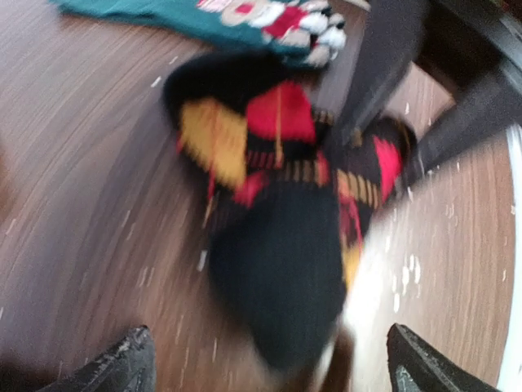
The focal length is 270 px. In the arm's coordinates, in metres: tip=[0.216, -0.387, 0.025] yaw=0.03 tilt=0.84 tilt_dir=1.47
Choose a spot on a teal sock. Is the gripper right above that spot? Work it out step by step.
Teal sock: at (244, 16)
Going straight down, the gripper lands at: (271, 344)
Gap right in the image ~ -0.018 m
Gap up in the image ~ 0.198 m
Image right, in the arm's axes = (cos(yaw), sin(yaw)) = (cos(0.03), sin(0.03)) = (1.000, 0.030)
Image up, in the arm's axes = (-sin(yaw), cos(yaw)) = (-0.030, 1.000)
Move = gap right * image right + gap up * image up = -0.018 * (1.000, 0.030) + 0.198 * (-0.030, 1.000) = (-0.024, 0.197) m
Target = tip + move = (0.216, -0.387) + (-0.024, 0.197) = (0.192, -0.190) m
Distance to move = sqrt((-0.024)**2 + 0.197**2) = 0.198 m
Lined up (within 0.02 m)? 0.198 >= 0.02, so no
